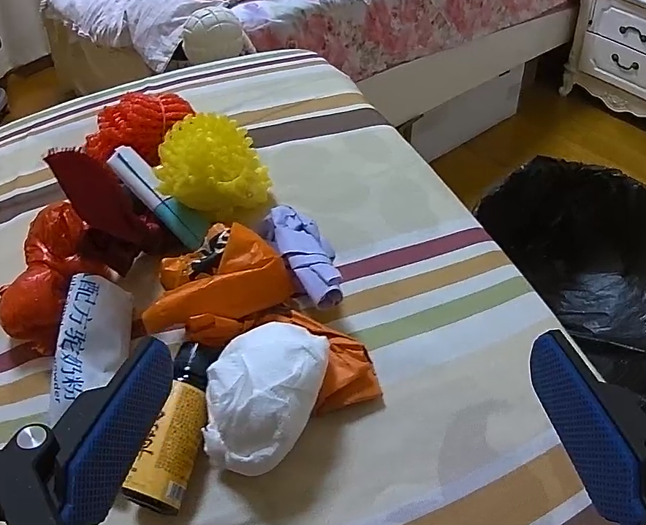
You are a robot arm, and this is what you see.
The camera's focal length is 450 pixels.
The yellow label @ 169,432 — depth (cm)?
Seen from the camera, the yellow label @ 169,432 lies at a depth of 14.8 cm.
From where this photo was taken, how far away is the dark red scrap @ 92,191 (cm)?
The depth of the dark red scrap @ 92,191 is 17.4 cm.
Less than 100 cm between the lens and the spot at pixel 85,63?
Nope
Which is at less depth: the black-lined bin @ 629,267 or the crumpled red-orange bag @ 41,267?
Of the black-lined bin @ 629,267 and the crumpled red-orange bag @ 41,267, the lower depth value goes to the crumpled red-orange bag.
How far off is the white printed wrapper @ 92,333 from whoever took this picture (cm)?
The z-distance from the camera to the white printed wrapper @ 92,333 is 17.5 cm.
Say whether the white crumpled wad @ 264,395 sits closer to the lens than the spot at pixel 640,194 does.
Yep
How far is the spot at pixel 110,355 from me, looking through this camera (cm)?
The camera is separated from the spot at pixel 110,355 by 17.9 cm.
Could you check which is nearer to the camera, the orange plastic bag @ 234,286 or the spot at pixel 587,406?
Depth-wise, of the orange plastic bag @ 234,286 and the spot at pixel 587,406, the nearer is the spot at pixel 587,406.
